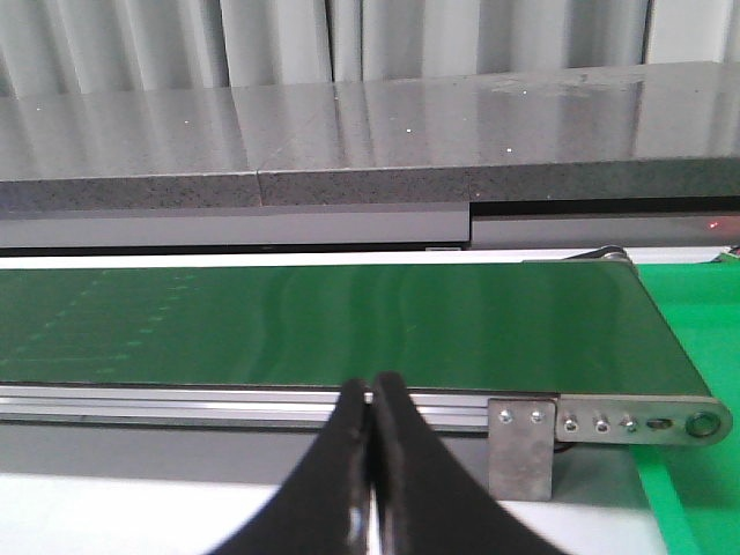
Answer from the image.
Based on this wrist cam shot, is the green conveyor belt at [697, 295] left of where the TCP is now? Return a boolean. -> false
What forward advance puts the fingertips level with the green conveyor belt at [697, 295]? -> 33.9 cm more.
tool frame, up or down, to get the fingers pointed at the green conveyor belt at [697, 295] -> Move down.
